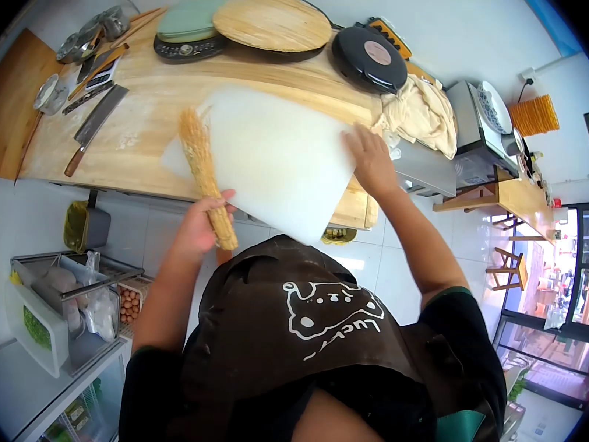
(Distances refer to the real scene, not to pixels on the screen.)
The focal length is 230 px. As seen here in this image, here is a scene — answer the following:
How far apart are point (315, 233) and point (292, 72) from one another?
0.521 meters

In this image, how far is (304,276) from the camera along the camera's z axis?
382mm

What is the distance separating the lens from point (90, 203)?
1.075 metres

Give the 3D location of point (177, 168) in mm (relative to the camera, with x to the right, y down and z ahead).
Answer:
(-292, -135, 504)

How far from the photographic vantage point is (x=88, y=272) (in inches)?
29.69

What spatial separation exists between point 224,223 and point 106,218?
136.8cm

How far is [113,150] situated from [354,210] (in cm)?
72.1

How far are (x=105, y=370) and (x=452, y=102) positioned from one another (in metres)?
2.166

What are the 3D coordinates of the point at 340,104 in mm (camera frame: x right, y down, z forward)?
(142, -361, 621)

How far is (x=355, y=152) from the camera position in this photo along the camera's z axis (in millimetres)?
447

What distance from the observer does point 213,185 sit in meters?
0.408

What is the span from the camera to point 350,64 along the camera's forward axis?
1.936 feet

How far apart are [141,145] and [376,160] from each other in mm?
597

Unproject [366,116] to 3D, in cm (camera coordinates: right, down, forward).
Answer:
(22.4, -32.6, 62.2)

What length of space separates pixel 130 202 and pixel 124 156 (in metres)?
0.912

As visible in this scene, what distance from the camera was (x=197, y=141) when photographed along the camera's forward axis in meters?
0.390

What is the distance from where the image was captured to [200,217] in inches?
15.10

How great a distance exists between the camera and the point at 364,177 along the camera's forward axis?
0.429 metres
